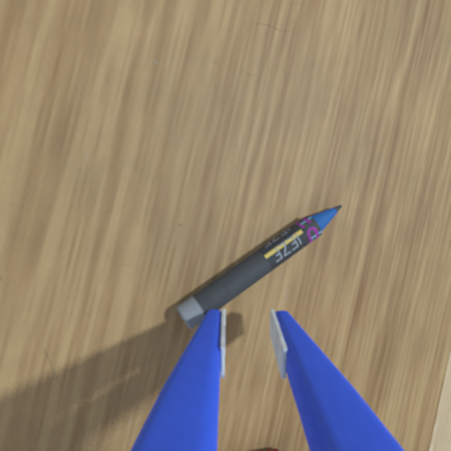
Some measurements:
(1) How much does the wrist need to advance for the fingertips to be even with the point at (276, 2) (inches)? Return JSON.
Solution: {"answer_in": 1.5}
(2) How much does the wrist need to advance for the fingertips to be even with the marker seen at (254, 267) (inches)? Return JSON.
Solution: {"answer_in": 0.3}
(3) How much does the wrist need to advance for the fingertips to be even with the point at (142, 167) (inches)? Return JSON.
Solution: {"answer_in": 0.3}
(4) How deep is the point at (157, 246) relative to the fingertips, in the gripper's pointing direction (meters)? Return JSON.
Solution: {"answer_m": 0.007}
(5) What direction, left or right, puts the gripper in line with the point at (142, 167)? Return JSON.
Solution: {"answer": "left"}
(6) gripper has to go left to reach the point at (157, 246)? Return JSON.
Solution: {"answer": true}
